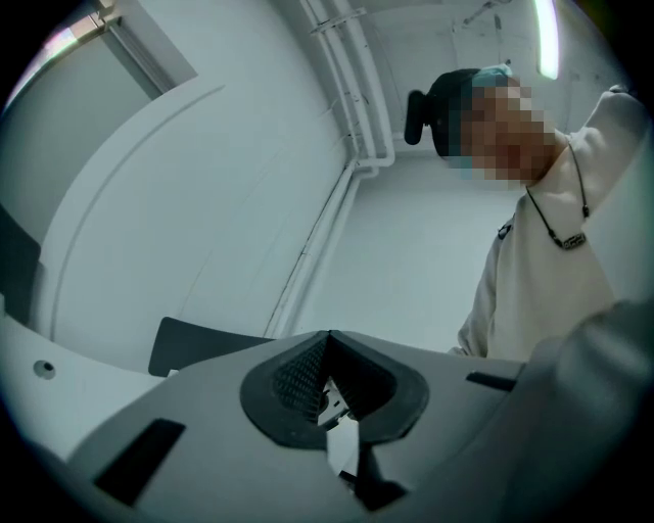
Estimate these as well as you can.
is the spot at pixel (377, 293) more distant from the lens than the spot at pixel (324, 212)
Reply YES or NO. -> NO
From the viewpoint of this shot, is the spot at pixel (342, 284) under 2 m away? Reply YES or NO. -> YES
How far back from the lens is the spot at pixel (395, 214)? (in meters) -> 1.35 m
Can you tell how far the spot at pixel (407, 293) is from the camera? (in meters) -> 0.97 m
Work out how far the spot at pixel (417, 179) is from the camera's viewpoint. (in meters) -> 1.52 m
